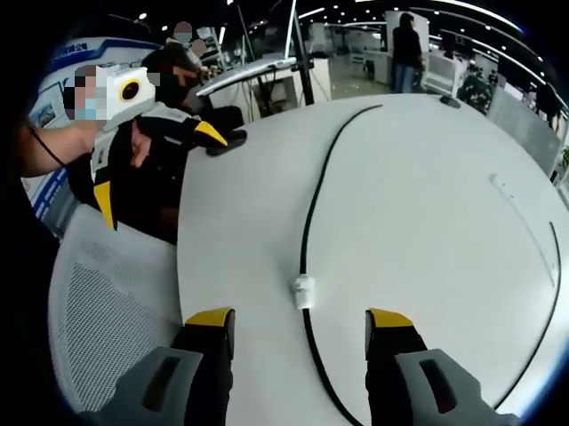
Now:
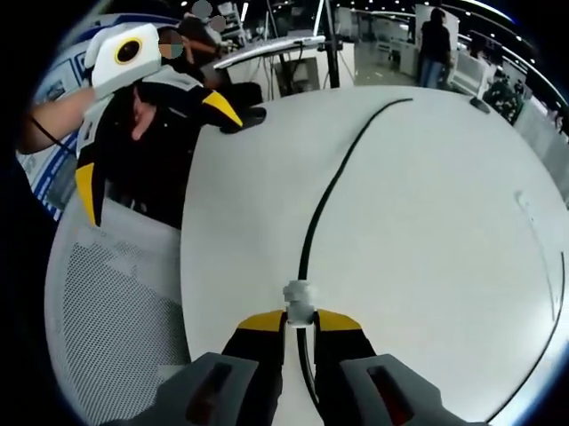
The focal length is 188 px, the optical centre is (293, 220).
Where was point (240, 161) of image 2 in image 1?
[227, 178]
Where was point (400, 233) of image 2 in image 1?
[378, 223]
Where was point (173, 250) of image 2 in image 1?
[170, 264]
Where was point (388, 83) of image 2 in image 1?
[361, 94]
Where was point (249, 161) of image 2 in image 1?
[236, 178]
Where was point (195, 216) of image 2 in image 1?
[189, 229]
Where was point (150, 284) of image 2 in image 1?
[150, 296]
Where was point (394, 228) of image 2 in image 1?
[372, 219]
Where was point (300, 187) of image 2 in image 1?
[283, 195]
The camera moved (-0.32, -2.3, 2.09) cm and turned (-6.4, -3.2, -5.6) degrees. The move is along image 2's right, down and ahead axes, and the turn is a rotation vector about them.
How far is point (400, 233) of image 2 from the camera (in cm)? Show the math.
In image 1: (378, 223)
Lens distortion: too large to triangulate
Estimated depth ≈ 17.9 cm
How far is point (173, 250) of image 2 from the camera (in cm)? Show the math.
In image 1: (170, 264)
Lens distortion: too large to triangulate
Estimated depth ≈ 24.0 cm
